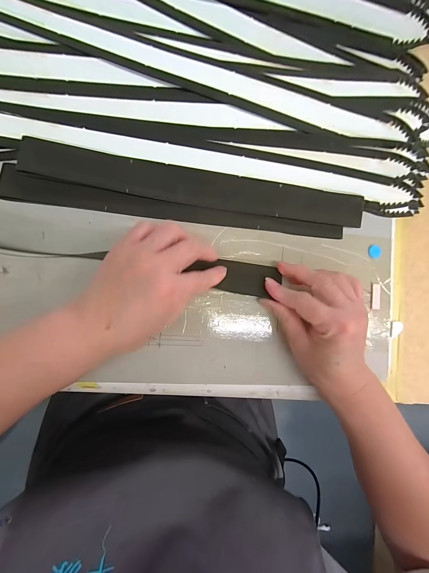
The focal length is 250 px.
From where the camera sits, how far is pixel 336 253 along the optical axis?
0.299 metres

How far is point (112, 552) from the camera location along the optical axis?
0.609 ft

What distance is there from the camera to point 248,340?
0.279m

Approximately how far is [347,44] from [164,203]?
27.4cm

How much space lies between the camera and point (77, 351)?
0.196 meters

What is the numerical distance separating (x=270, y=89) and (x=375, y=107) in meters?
0.112

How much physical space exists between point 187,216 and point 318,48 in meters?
0.242

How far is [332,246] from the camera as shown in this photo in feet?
0.981

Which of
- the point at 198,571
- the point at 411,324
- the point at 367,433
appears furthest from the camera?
the point at 411,324

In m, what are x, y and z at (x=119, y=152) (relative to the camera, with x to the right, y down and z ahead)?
(-0.096, -0.135, 0.257)

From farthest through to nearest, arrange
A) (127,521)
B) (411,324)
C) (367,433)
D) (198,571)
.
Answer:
(411,324) → (367,433) → (127,521) → (198,571)

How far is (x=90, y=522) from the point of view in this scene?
19.8 cm

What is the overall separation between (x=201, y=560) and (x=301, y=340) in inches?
7.33

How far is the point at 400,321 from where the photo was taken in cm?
30.5

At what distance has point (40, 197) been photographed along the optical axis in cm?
24.9

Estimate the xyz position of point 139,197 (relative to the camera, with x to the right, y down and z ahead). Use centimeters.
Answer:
(-7.7, -9.2, 26.2)

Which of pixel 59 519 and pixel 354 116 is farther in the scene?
pixel 354 116

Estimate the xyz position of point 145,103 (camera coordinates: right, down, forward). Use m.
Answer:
(-0.065, -0.174, 0.242)

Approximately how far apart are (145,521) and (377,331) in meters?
0.301

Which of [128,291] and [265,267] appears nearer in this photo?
[128,291]

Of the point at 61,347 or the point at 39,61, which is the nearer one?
the point at 61,347

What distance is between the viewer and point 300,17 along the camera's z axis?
271mm
